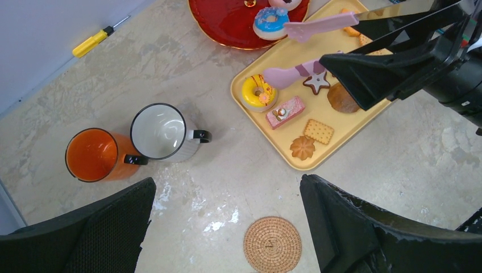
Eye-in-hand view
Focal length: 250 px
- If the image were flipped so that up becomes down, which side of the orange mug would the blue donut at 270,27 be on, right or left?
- Right.
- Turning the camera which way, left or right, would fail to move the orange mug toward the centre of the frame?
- Right.
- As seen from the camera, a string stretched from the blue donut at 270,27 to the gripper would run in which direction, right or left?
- Left.
